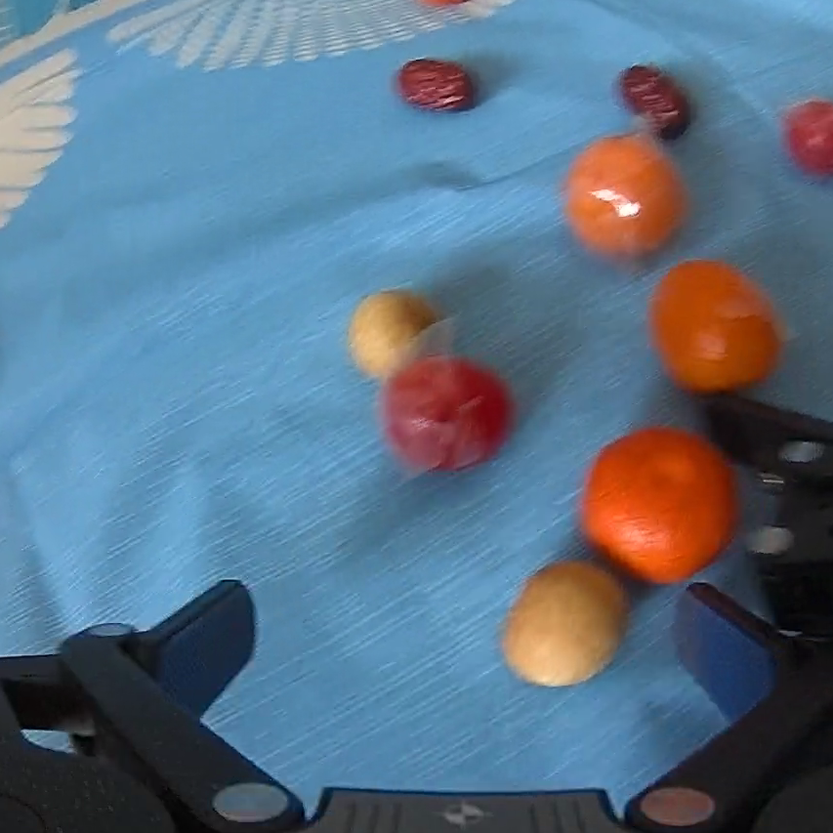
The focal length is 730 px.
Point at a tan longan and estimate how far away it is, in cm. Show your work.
Location: (564, 624)
Endpoints: (536, 685), (596, 564)
Span in pixels = √((596 - 536)² + (685 - 564)²) = 135 px
True span ≈ 2.9 cm
Distance from the camera = focal length × true span / span in pixels = 730 × 2.9 / 135 = 15.7 cm
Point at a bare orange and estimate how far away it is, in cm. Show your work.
Location: (659, 504)
Endpoints: (598, 453), (723, 550)
Span in pixels = √((723 - 598)² + (550 - 453)²) = 158 px
True span ≈ 3.6 cm
Distance from the camera = focal length × true span / span in pixels = 730 × 3.6 / 158 = 16.6 cm
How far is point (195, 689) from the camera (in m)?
0.111
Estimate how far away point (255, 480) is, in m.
0.186
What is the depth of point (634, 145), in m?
0.205
